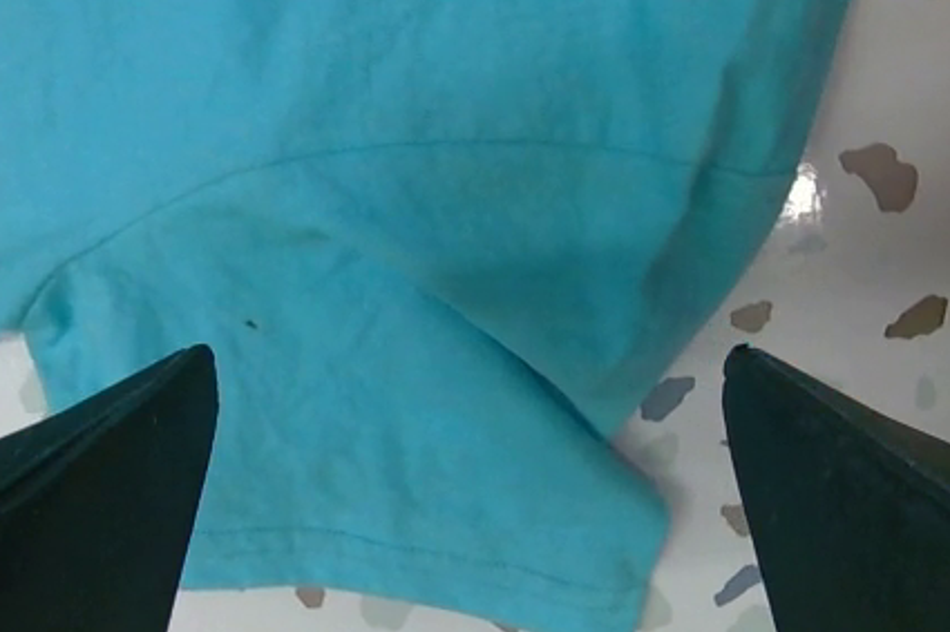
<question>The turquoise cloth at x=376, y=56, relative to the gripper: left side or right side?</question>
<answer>left</answer>
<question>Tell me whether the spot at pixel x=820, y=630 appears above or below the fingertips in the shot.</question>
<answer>below</answer>
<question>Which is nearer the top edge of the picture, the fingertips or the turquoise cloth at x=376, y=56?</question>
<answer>the turquoise cloth at x=376, y=56</answer>
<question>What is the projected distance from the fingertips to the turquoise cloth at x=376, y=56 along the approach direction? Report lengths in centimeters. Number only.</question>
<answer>8.5</answer>
